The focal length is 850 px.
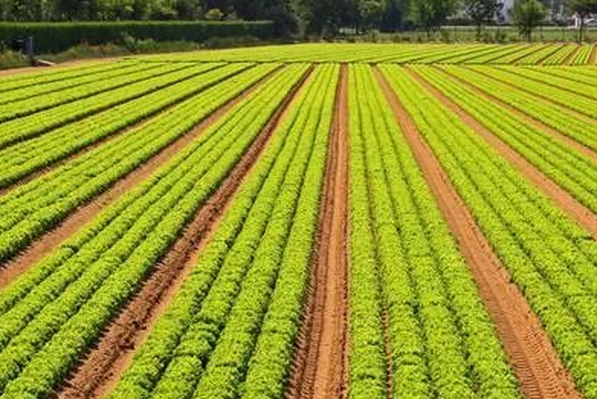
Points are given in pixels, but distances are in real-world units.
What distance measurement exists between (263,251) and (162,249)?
210 cm

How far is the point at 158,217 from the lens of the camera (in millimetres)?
20261

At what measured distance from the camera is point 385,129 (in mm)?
34676

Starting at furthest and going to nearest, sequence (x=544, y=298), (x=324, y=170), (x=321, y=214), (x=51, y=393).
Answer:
1. (x=324, y=170)
2. (x=321, y=214)
3. (x=544, y=298)
4. (x=51, y=393)

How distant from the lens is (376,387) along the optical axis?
11.4 meters

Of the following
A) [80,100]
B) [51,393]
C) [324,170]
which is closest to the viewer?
[51,393]

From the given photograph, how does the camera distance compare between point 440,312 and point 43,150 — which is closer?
point 440,312

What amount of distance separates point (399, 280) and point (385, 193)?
24.0 ft

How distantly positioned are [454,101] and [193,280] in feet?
107

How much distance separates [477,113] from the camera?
40.4 m

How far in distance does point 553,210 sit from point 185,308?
10508 mm

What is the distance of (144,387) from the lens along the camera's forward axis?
11709 mm

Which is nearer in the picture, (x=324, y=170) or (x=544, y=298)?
(x=544, y=298)

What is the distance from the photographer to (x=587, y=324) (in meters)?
13.4

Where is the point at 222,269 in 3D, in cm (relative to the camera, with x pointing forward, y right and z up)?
(1641, -142, -132)

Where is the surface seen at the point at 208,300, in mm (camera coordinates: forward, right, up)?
(14678, -1495, -1689)

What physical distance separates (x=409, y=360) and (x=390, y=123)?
25.2 m

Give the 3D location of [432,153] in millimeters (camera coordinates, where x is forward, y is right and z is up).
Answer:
(29298, 4690, 1593)

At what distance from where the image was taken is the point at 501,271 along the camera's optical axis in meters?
16.5

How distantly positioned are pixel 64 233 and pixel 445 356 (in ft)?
34.9

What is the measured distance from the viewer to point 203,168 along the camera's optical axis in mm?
26134

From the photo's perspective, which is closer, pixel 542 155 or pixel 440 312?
pixel 440 312

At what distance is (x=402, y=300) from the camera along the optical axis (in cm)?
1456
